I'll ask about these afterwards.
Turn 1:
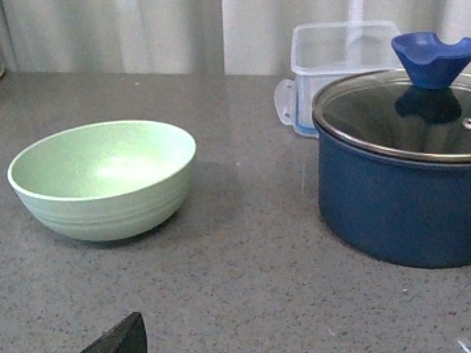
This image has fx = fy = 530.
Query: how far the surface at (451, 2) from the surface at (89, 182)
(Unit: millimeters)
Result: 500
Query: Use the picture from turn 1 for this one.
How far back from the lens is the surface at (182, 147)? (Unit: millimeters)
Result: 440
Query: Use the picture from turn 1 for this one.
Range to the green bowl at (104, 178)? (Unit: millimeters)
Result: 465
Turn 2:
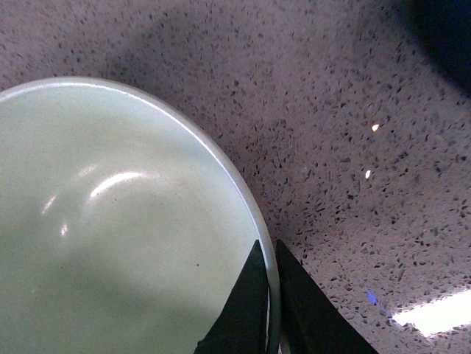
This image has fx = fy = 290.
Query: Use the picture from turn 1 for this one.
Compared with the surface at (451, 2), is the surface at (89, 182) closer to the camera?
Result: yes
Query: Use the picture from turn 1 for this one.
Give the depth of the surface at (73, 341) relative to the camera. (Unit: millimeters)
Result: 315
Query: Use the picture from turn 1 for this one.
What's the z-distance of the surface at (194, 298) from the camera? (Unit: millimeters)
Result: 339
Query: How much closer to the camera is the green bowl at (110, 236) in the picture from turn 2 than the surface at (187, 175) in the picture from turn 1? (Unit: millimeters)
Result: 263
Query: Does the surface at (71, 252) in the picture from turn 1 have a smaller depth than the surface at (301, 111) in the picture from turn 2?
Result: no
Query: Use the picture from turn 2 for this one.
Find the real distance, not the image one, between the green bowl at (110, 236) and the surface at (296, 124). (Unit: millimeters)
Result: 102
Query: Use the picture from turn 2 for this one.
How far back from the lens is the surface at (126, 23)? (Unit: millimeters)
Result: 144
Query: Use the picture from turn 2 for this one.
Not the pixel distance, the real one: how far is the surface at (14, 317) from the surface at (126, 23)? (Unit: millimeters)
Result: 145
